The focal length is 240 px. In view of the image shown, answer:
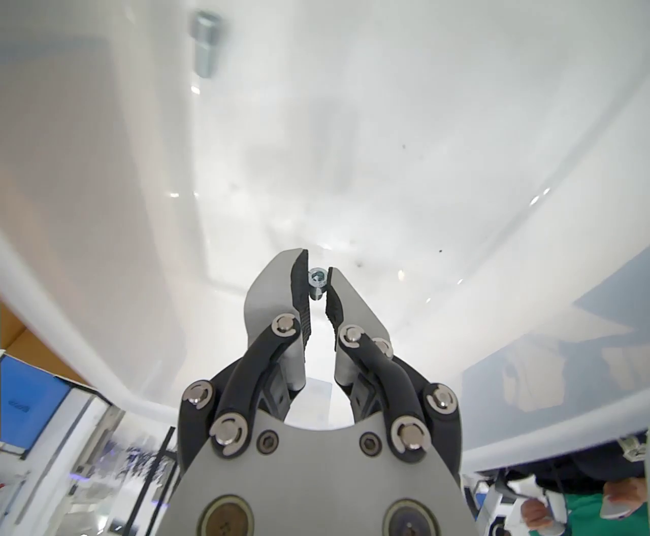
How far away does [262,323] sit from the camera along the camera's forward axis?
10.0 centimetres

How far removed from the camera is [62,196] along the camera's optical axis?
3.77 inches

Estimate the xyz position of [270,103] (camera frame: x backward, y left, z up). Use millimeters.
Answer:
(-108, 21, 78)

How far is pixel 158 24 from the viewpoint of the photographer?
0.092 m

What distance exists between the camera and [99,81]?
0.098m

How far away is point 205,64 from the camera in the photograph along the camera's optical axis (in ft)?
0.330

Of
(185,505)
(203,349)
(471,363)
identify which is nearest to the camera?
(185,505)

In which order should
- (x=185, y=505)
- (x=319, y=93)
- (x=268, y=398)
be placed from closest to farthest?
(x=185, y=505) → (x=268, y=398) → (x=319, y=93)

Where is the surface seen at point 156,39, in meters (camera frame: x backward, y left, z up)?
(-0.096, 0.069, 0.102)

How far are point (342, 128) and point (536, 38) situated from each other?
0.256 feet

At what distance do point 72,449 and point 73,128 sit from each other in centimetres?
445.8

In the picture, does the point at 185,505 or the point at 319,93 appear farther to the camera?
the point at 319,93

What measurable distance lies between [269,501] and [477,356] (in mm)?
224

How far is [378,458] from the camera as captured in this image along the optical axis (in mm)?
56

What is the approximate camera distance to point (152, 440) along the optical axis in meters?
3.217

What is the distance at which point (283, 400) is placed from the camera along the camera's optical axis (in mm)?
89

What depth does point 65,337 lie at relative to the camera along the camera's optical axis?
0.113 metres

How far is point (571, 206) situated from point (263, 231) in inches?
6.60

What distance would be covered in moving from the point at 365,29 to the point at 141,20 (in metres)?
0.094

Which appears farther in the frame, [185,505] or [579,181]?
[579,181]

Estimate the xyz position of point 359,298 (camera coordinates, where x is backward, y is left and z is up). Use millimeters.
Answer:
(-113, -20, -11)

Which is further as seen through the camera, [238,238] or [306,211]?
[238,238]
